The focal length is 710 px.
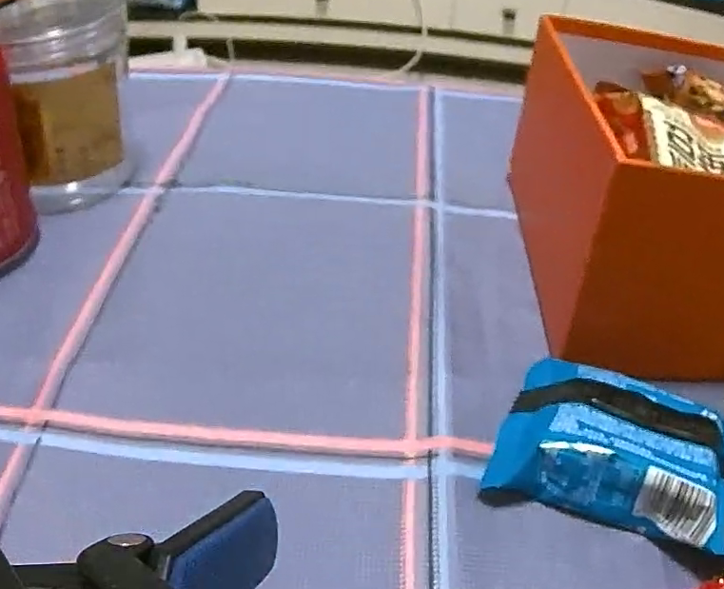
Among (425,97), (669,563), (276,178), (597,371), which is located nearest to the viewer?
(669,563)

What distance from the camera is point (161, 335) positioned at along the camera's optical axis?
11.84 inches

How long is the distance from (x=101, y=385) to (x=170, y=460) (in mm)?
51

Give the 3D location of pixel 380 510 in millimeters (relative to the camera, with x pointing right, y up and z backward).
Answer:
(5, -74, -237)

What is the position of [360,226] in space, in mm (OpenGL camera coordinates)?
(-1, 35, -368)

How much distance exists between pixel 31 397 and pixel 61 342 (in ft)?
0.107

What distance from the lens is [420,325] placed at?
1.021 feet

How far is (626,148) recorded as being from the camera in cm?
28.8

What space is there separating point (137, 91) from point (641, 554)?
447mm

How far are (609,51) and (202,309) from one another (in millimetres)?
252

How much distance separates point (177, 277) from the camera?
330 millimetres

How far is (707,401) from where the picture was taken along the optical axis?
279 millimetres

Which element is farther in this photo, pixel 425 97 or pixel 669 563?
pixel 425 97

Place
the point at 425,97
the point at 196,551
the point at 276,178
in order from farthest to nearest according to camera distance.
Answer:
the point at 425,97 > the point at 276,178 > the point at 196,551

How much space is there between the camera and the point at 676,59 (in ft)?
1.170

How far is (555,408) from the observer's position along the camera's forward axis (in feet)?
0.800

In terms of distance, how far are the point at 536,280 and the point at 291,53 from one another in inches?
54.92

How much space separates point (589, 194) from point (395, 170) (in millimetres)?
177

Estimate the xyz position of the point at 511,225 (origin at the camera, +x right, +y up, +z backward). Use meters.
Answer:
(0.080, 0.038, -0.376)

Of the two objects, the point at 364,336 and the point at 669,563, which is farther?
the point at 364,336

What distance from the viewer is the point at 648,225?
9.35 inches

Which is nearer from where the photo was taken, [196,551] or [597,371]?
[196,551]

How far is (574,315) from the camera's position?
0.268 m
